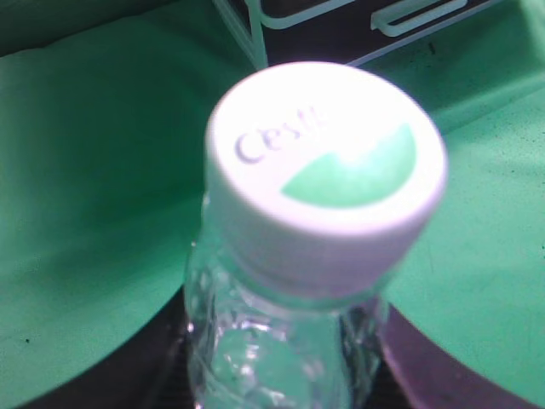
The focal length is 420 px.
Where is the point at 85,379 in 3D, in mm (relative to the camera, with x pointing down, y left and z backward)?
(29, 29, -66)

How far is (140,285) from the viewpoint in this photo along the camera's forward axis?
38.6cm

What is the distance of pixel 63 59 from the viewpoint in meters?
0.538

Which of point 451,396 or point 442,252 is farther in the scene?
point 442,252

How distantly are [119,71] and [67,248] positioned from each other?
23.4cm

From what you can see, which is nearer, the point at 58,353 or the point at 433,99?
the point at 58,353

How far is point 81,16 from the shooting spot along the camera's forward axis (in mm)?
547

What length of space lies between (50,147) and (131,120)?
0.092m

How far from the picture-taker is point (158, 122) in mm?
479

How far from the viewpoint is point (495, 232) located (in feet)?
1.264

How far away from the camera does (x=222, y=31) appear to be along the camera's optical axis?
0.548m

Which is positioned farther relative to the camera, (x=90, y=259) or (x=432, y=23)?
(x=432, y=23)

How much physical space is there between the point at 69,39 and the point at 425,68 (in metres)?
0.453

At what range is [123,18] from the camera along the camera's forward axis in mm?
572

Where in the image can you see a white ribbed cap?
(326, 175)

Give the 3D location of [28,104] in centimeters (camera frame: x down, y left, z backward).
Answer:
(-10.2, 28.9, -50.2)

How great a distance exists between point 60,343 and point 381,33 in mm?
453

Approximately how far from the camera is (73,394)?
6.1 cm
